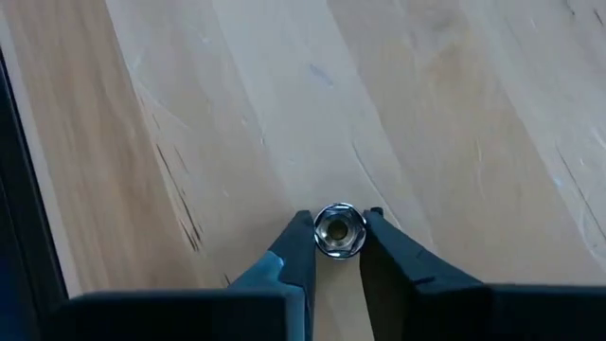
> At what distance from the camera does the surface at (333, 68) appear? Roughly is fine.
It's 12 centimeters away.
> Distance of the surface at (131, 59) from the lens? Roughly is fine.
13 centimeters or so.
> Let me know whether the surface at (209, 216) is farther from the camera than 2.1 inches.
Yes.
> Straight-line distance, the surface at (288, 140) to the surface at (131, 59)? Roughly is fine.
It's about 8 centimeters.
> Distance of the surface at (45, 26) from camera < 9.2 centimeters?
No.
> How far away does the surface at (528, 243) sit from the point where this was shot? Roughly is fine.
The camera is 11 centimeters from the surface at (528, 243).
